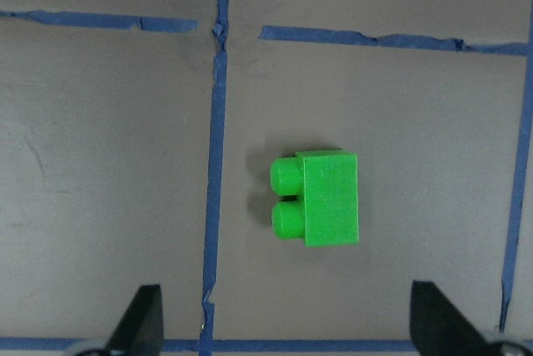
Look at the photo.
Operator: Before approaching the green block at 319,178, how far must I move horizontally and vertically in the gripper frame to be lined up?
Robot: Right 32mm, then up 22mm.
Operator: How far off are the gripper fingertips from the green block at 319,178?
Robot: 126mm.
